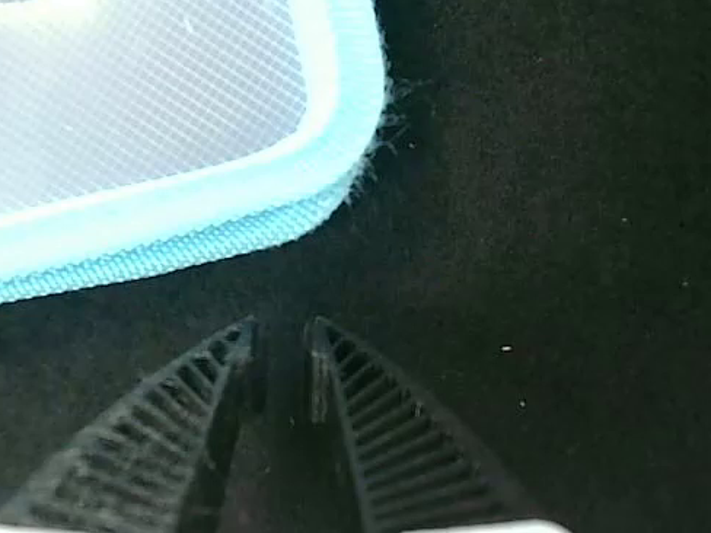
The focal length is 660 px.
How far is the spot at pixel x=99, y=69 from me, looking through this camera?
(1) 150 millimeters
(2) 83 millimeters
1
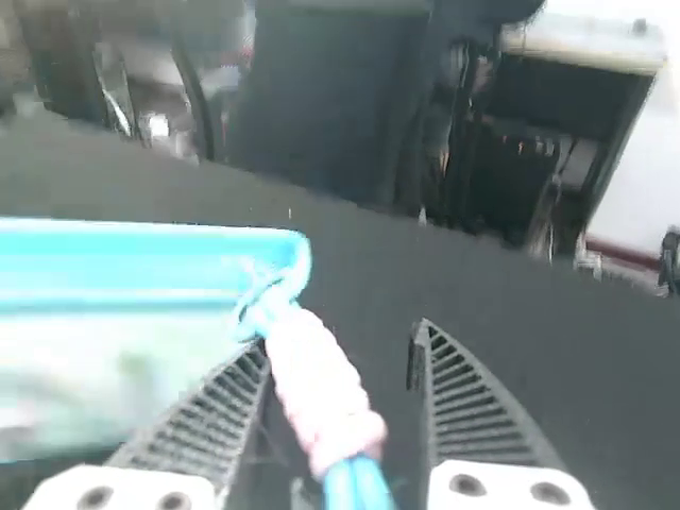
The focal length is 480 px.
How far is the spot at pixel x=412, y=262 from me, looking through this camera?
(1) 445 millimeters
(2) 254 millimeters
1
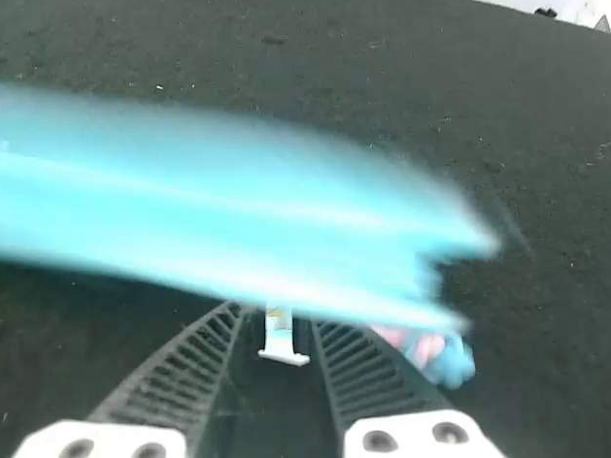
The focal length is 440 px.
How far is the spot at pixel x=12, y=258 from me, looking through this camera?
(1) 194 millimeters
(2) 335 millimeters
1
